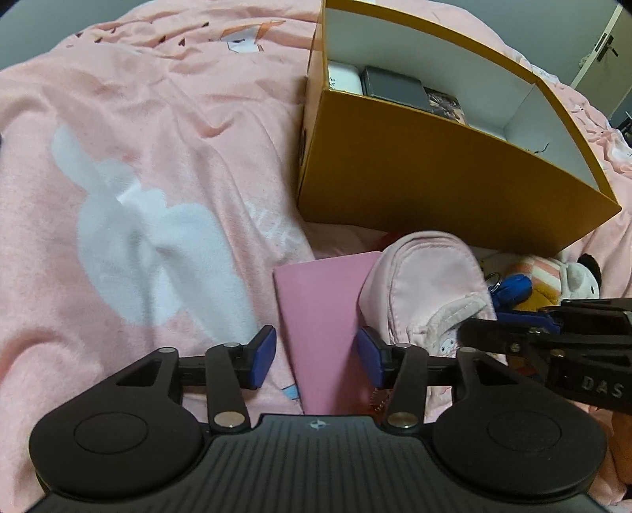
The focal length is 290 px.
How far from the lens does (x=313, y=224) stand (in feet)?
0.729

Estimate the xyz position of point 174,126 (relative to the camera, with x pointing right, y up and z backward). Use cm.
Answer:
(-9.6, 9.2, -16.5)

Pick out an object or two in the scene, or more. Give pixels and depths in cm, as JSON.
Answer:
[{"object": "orange cardboard box", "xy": [434, 173], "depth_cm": 16.9}, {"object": "flat pink booklet", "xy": [319, 311], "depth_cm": 15.6}]

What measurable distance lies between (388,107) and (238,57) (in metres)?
0.242

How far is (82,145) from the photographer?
11.2 cm

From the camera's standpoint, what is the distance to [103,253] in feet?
0.299

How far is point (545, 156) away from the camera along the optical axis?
0.269m

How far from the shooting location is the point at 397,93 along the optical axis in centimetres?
27.3

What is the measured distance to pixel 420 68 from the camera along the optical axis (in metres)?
0.287

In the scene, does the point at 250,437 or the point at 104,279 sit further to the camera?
the point at 104,279

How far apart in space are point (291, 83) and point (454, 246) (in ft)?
0.775

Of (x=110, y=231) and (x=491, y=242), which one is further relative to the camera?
(x=491, y=242)

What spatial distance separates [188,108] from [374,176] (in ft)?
0.536

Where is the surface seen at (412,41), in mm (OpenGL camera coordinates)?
(108, 254, -253)

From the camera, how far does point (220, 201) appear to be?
162 millimetres

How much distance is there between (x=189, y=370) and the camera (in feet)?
0.279

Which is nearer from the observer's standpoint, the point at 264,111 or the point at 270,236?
the point at 270,236

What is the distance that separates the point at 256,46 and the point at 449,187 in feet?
1.029
